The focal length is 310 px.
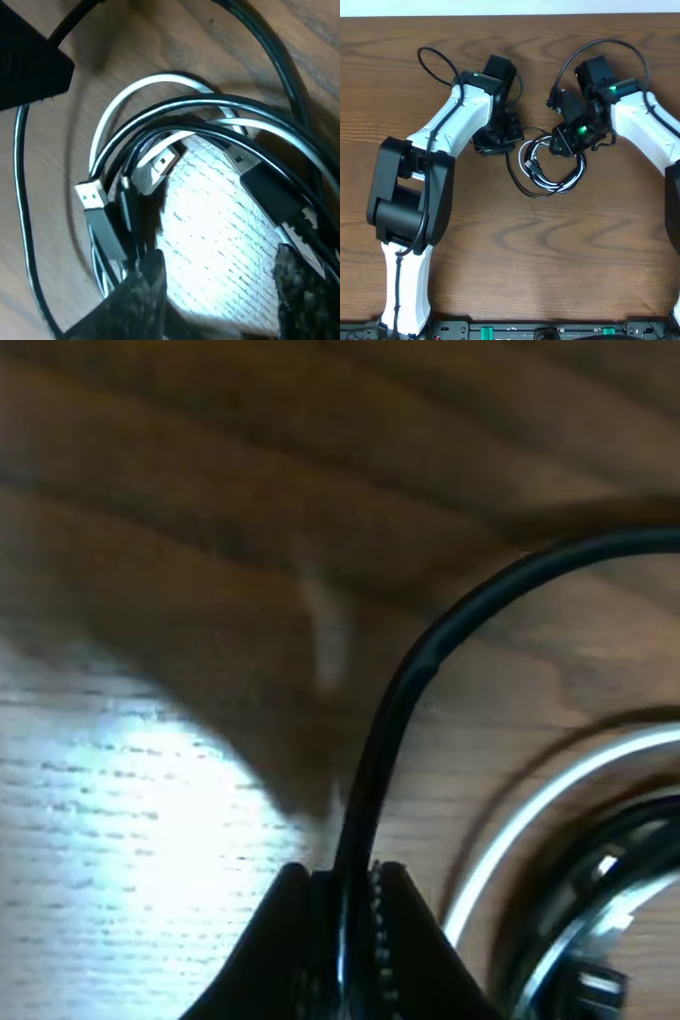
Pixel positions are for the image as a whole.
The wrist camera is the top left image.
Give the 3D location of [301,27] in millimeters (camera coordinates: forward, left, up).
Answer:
(106, -48, 52)

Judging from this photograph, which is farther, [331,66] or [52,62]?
[52,62]

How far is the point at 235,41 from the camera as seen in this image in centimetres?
11.9

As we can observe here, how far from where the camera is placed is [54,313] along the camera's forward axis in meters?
0.212

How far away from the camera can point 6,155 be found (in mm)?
204

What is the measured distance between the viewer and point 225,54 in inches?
4.81

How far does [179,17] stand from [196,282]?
4.80 inches

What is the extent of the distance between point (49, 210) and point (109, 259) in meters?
0.064

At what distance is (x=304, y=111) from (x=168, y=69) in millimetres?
62

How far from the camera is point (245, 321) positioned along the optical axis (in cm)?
14.1

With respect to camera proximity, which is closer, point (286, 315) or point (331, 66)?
point (286, 315)

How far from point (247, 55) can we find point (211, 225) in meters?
0.074

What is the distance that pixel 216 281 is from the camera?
0.144m

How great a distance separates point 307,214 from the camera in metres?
0.101

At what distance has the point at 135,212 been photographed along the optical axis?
0.139 metres

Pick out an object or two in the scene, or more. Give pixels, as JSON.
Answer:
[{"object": "black cable", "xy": [293, 85]}, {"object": "white cable", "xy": [134, 86]}]

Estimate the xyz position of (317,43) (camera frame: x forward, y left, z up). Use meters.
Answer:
(0.104, -0.053, 0.046)

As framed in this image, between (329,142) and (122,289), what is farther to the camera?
(329,142)
